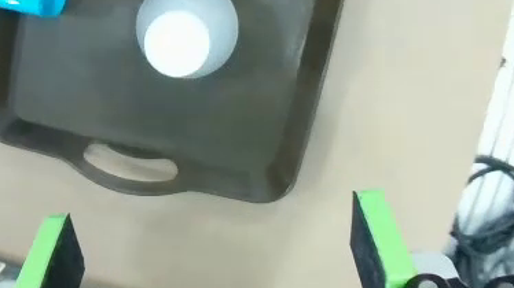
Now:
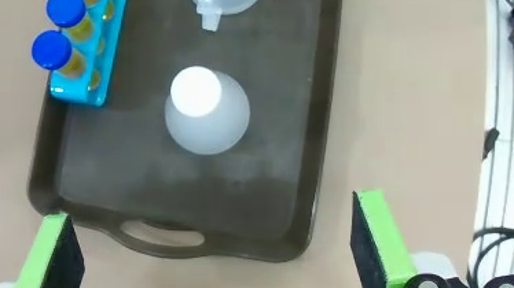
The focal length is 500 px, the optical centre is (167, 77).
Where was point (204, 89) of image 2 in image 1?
[189, 45]
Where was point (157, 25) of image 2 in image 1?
out of view
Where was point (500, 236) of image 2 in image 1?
[487, 167]
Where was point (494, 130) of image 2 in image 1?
[502, 60]
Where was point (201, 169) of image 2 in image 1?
[178, 95]
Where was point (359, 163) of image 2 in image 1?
[359, 98]
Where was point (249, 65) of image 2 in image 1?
out of view
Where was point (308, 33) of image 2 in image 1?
out of view
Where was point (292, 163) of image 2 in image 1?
[283, 93]
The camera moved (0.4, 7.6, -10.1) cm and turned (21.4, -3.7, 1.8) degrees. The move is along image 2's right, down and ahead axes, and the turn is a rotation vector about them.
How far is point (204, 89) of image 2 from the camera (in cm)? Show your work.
Same point in image 1: (189, 45)
Lens distortion: small
With the camera's turn undone = (189, 45) rotated by (-21.4, 3.7, -1.8) degrees = (226, 236)
Parallax in y = 236 - 89 = 147 px
Pixels from centre = 236 - 77 = 159 px
Depth = (focal length · move down - pixels from centre · move ahead) / parallax = (500 · 7.6 - 159 · (-10.1)) / 147 = (3800 - (-1605.9)) / 147 = 5405.9 / 147 = 36.8 cm
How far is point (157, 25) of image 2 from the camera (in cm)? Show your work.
Same point in image 1: out of view, so can't triangulate
Estimated depth ≈ 53.2 cm
